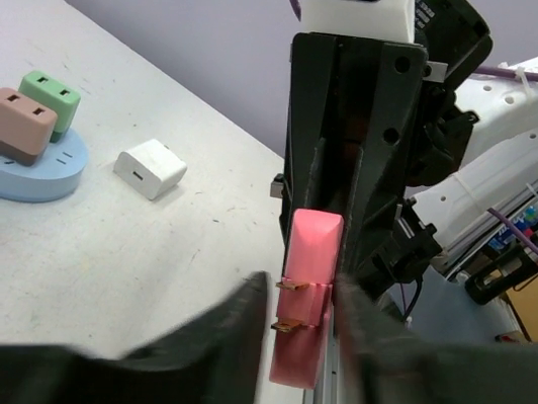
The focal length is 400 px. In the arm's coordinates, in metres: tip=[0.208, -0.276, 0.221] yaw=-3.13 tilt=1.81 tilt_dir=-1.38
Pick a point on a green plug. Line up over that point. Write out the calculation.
Green plug: at (38, 86)
Spot straight below the gripper: (301, 281)
Gap right in the image ≈ -0.195 m
Gap up in the image ≈ 0.226 m
Image right, in the arm's axes = (cos(yaw), sin(yaw)) = (cos(-3.13), sin(-3.13)) = (-1.000, -0.012)
Image up, in the arm's axes = (-sin(yaw), cos(yaw)) = (0.012, -1.000)
Move = gap right × image right + gap up × image up = -0.195 × (-1.000, -0.012) + 0.226 × (0.012, -1.000) = (0.198, -0.224) m
Target = tip + move = (0.208, -0.276) + (0.198, -0.224) = (0.406, -0.500) m
Distance to move = √(0.198² + (-0.224)²) = 0.299 m
Lined up before the move (within 0.02 m)? 0.299 ≥ 0.02, so no
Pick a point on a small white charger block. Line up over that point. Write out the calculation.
Small white charger block: at (149, 167)
Spot straight below the gripper: (301, 281)
Gap right in the image ≈ -0.095 m
Gap up in the image ≈ 0.273 m
Image right, in the arm's axes = (cos(yaw), sin(yaw)) = (cos(-3.13), sin(-3.13)) = (-1.000, -0.012)
Image up, in the arm's axes = (-sin(yaw), cos(yaw)) = (0.012, -1.000)
Move = gap right × image right + gap up × image up = -0.095 × (-1.000, -0.012) + 0.273 × (0.012, -1.000) = (0.098, -0.272) m
Target = tip + move = (0.208, -0.276) + (0.098, -0.272) = (0.306, -0.548) m
Distance to move = √(0.098² + (-0.272)²) = 0.289 m
Lined up before the move (within 0.02 m)? 0.289 ≥ 0.02, so no
